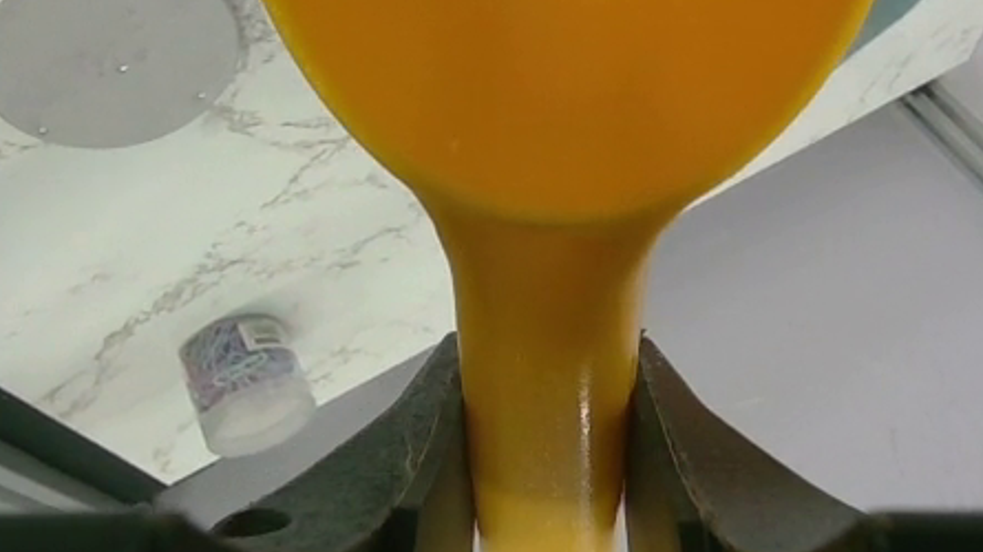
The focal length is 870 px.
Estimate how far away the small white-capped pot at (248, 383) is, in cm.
48.2
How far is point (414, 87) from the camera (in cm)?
8.3
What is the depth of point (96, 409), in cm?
46.6
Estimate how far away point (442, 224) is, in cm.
9.3
